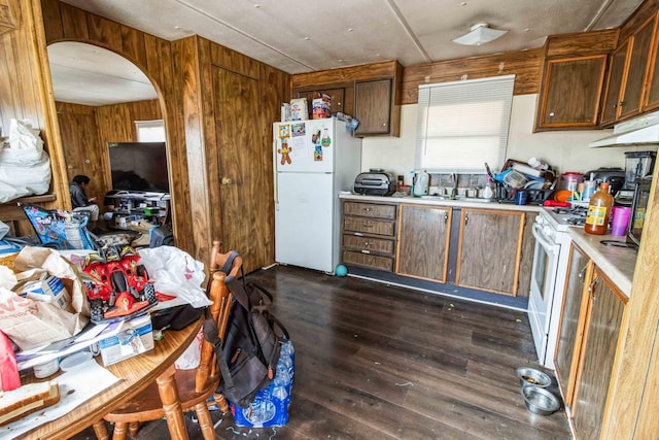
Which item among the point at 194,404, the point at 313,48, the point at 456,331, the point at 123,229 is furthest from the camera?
the point at 123,229

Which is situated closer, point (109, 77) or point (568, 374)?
point (568, 374)

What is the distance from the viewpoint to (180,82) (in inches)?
112

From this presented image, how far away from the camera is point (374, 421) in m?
1.56

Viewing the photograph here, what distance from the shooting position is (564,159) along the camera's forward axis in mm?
2951

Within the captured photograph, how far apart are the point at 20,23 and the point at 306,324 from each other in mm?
2455

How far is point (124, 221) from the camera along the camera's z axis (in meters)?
5.13

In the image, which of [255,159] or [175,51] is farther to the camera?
[255,159]

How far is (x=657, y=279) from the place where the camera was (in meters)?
0.86

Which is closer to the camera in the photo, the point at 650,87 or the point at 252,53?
the point at 650,87

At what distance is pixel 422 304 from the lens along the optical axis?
2.87 meters

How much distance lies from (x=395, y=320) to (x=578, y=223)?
1.43 meters

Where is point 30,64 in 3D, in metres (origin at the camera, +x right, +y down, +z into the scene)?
(-1.53, -0.80, 1.58)

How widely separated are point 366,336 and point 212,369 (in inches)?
53.2

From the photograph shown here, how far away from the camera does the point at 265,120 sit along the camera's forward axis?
140 inches

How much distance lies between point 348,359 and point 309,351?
0.27 m

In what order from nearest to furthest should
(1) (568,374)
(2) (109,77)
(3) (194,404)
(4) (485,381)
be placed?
(3) (194,404), (1) (568,374), (4) (485,381), (2) (109,77)

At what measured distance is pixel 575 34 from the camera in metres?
2.55

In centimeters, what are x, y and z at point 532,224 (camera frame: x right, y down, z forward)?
(171, 3, 260)

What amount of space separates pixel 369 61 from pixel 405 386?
309 centimetres

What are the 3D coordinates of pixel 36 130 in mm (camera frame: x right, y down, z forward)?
(-1538, -470, 1623)

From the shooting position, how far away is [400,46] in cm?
291

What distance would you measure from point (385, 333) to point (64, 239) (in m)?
2.05
